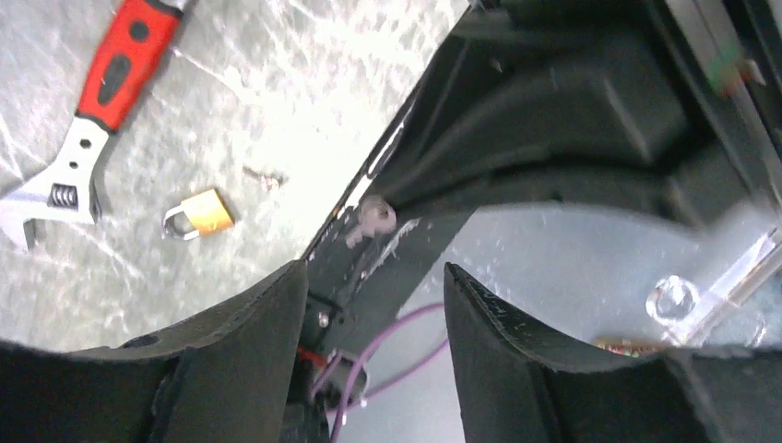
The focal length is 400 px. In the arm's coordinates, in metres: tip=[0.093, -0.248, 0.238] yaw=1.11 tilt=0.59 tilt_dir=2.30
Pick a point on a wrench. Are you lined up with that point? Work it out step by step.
Wrench: at (55, 196)
Going straight down, the gripper lands at: (323, 159)
Error right in the image ≈ -0.211 m
Error up in the image ≈ -0.020 m
Image right, in the arm's axes = (cos(yaw), sin(yaw)) = (cos(1.11), sin(1.11)) = (0.445, 0.896)
Image up, in the arm's axes = (-sin(yaw), cos(yaw)) = (-0.896, 0.445)
Move = error right × image right + error up × image up = -0.211 × (0.445, 0.896) + (-0.020) × (-0.896, 0.445) = (-0.076, -0.198) m
New position = tip + move = (0.093, -0.248) + (-0.076, -0.198) = (0.017, -0.446) m
Distance to move = √((-0.076)² + (-0.198)²) = 0.212 m
Lined up (within 0.02 m)? 0.212 ≥ 0.02, so no
